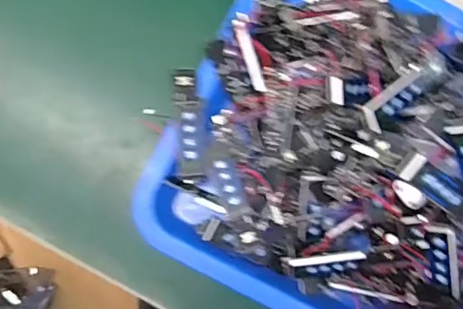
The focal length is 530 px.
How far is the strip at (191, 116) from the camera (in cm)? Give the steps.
Edges: (185, 68), (194, 176)
Real size ≈ 7.6 cm
Size in pixels = √((194 - 185)² + (176 - 68)²) = 108 px
Depth = focal length × real size / size in pixels = 530 × 7.6 / 108 = 37.3 cm
